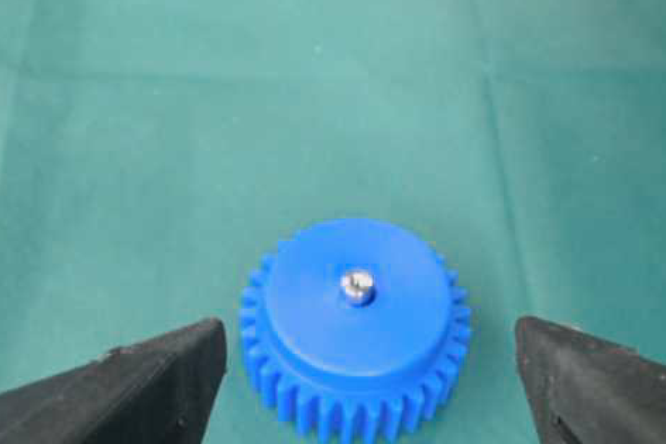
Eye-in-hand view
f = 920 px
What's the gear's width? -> 3.5 inches
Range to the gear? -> 13.5 inches
